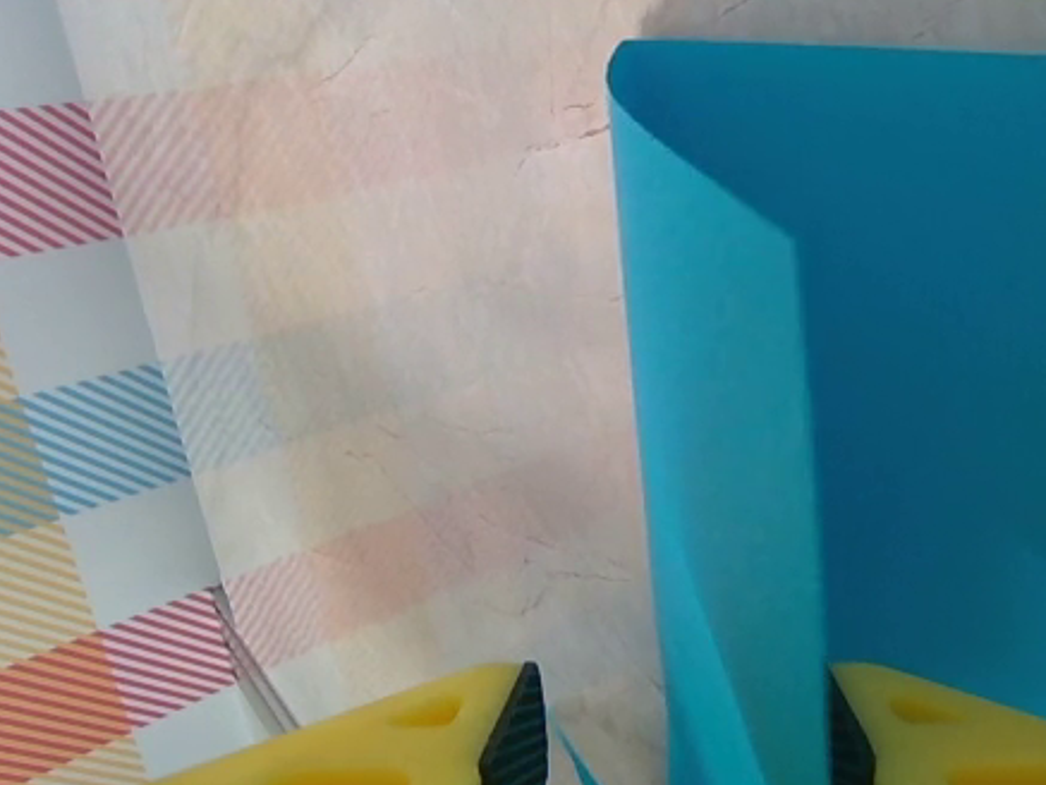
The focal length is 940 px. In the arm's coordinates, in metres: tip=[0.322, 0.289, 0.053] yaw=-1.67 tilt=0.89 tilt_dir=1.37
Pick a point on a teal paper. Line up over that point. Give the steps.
Teal paper: pixel (1018, 341)
Going straight down, the gripper lands at: (922, 560)
Gap right in the picture ≈ 0.010 m
Gap up in the picture ≈ 0.032 m
Picture right, in the arm's axes = (cos(yaw), sin(yaw)) = (cos(-1.67), sin(-1.67)) = (-0.099, -0.995)
Picture up, in the arm's axes = (-sin(yaw), cos(yaw)) = (0.995, -0.099)
Move = gap right · picture right + gap up · picture up = 0.010 · (-0.099, -0.995) + 0.032 · (0.995, -0.099) = (0.031, -0.013) m
Target = tip + move = (0.322, 0.289) + (0.031, -0.013) = (0.353, 0.276) m
Length of the move = √(0.031² + (-0.013)²) = 0.034 m
Lined up to begin with (within 0.02 m)? 0.034 ≥ 0.02, so no
